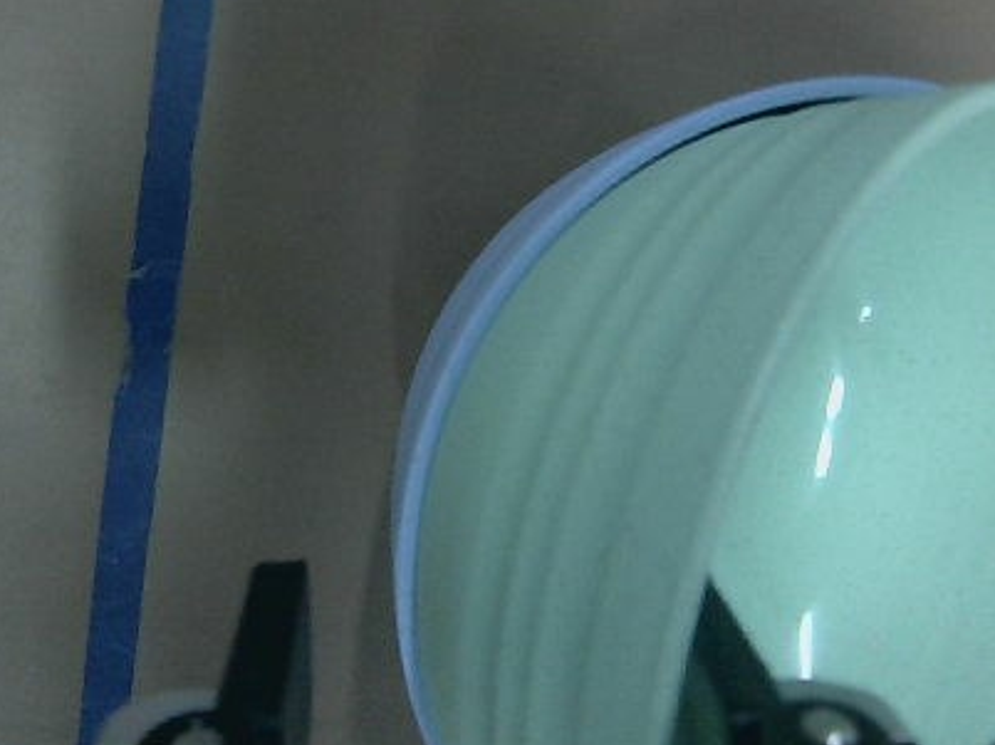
- Left or right of the claw is the green bowl at (877, 431)?
= right
- What distance is the green bowl at (877, 431) from the camera at, in centimeters?
= 24.6
